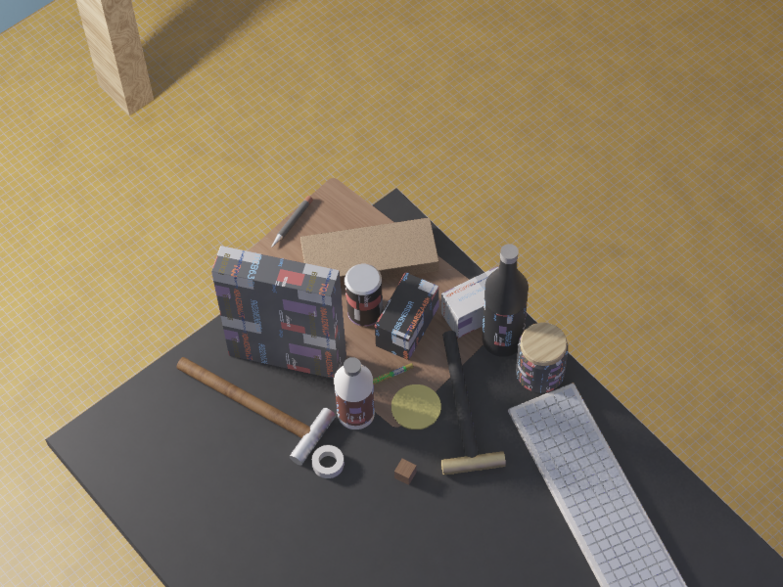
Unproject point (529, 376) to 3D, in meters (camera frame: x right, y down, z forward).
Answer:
(0.246, 0.147, 3.039)

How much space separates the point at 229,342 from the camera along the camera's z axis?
3091mm

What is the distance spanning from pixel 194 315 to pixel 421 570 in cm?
142.1

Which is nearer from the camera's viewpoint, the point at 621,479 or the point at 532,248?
the point at 621,479

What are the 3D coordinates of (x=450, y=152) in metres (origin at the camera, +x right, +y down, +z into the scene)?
(0.152, -0.364, 4.401)

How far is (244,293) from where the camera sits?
291.7 cm

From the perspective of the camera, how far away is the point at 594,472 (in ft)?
9.808

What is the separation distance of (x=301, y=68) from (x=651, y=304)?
1.139m

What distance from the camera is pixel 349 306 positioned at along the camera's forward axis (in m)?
3.121

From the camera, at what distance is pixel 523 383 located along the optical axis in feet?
10.111

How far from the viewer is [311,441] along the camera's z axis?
9.902ft

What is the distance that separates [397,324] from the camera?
121.00 inches

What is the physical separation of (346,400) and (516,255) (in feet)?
1.275

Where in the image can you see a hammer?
(264, 410)

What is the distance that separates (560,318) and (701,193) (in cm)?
51.9

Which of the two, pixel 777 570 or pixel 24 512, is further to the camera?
pixel 24 512

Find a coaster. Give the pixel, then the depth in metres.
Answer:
(416, 407), 3.071 metres

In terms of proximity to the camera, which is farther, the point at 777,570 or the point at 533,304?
the point at 533,304

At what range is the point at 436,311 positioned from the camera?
317.2 cm
